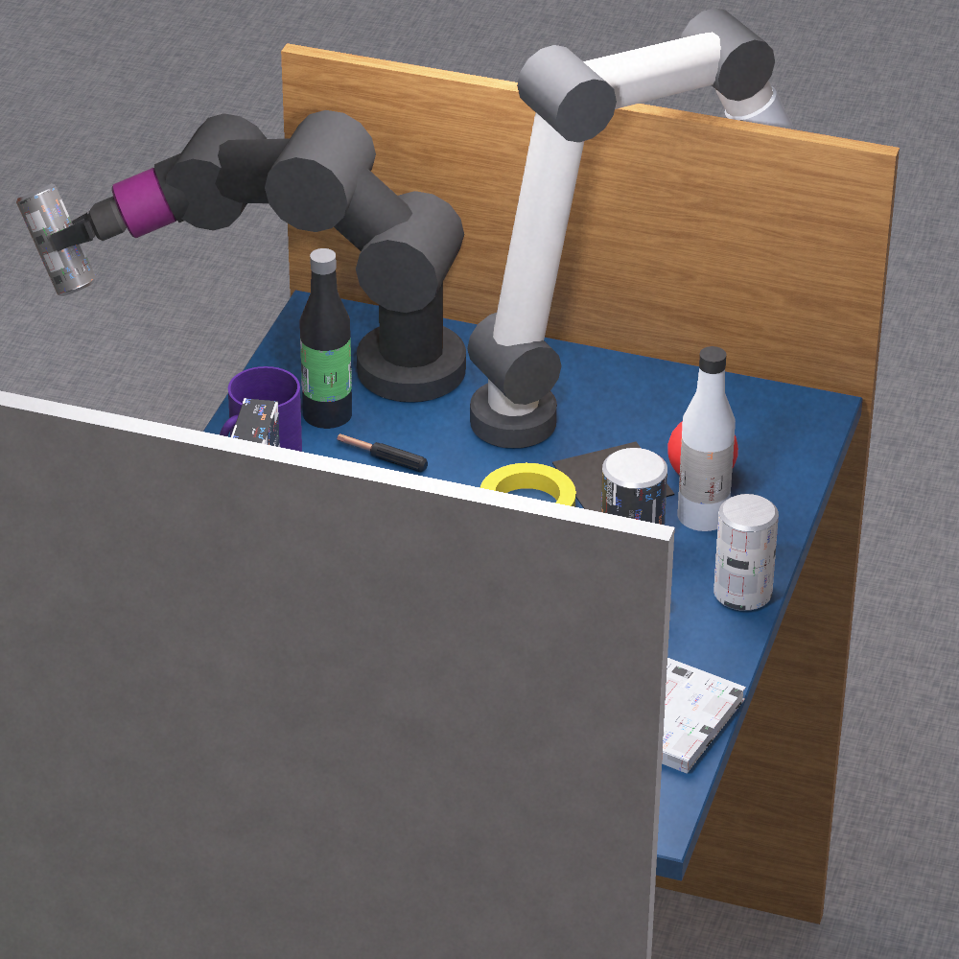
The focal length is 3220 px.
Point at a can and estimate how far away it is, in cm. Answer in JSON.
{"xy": [635, 485], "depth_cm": 363.3}
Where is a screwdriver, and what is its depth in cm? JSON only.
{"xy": [388, 454], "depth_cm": 383.1}
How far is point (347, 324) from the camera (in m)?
3.825
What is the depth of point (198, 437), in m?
2.942
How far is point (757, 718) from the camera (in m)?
4.329
